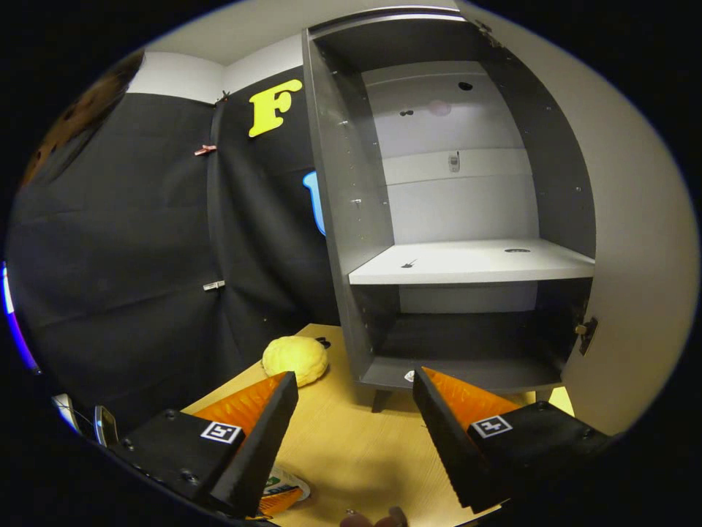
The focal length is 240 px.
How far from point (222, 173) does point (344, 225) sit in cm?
88.2

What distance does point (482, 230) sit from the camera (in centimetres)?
45.7

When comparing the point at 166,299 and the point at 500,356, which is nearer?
the point at 500,356

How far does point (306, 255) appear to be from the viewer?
822 millimetres

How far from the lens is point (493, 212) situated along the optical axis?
0.437 meters

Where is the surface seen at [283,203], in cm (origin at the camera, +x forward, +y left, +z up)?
(81.0, 24.7, 25.2)

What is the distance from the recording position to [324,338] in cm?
76.4

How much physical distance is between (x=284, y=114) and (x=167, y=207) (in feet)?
2.075

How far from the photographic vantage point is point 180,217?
76.8cm

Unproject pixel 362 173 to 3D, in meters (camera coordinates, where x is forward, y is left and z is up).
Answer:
(0.396, -0.020, 0.184)

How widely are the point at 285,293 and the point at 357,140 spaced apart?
69.1cm

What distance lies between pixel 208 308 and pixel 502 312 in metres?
1.047

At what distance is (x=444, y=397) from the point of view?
9.7cm

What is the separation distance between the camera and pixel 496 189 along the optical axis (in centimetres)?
42.2

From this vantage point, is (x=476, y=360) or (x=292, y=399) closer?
(x=292, y=399)

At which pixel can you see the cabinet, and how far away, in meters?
(459, 260), 0.310 meters

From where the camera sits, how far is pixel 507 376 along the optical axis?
0.269 m

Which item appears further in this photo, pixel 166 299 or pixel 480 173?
pixel 166 299
